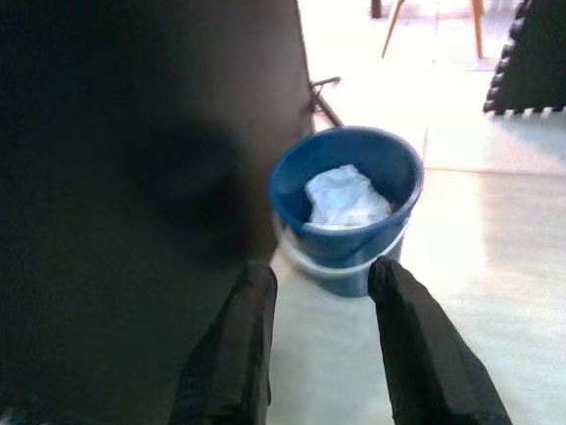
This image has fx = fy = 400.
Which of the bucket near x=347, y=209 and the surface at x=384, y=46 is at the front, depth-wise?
The bucket near x=347, y=209
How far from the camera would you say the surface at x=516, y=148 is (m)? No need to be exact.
1.06m
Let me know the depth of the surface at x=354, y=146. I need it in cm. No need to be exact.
84cm
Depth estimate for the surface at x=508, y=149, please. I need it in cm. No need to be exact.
107cm
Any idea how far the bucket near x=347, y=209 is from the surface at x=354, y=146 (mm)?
134mm
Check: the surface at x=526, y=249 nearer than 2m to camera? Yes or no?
Yes
